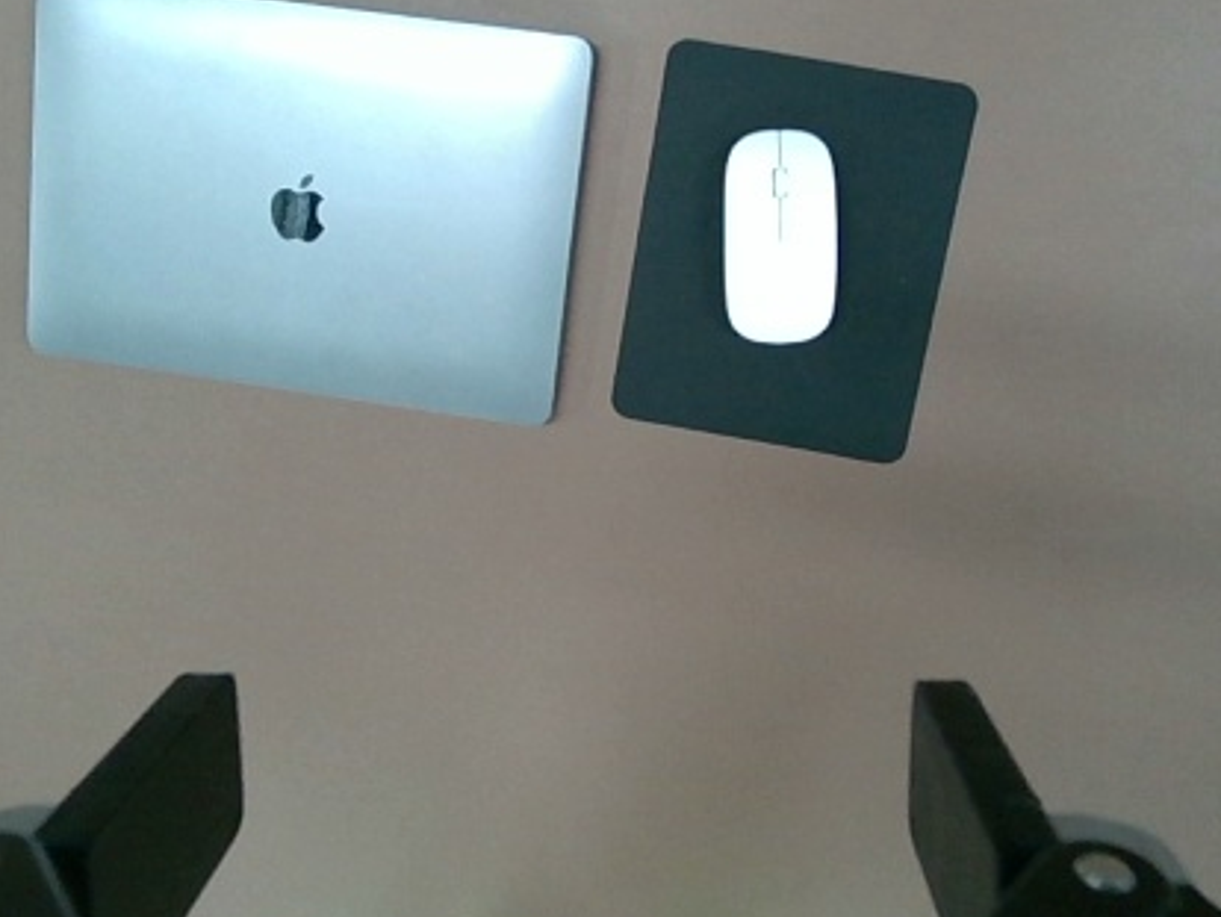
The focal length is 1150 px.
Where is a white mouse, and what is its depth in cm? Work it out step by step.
Pixel: (777, 184)
Endpoints: (780, 131), (780, 343)
Span in pixels = 343 - 131 = 212 px
Actual span ~ 11.1 cm
Distance from the camera = focal length * actual span / span in pixels = 1150 * 11.1 / 212 = 60.2 cm
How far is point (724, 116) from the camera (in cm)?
60.9
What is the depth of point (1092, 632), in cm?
64.3
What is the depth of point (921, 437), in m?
0.631
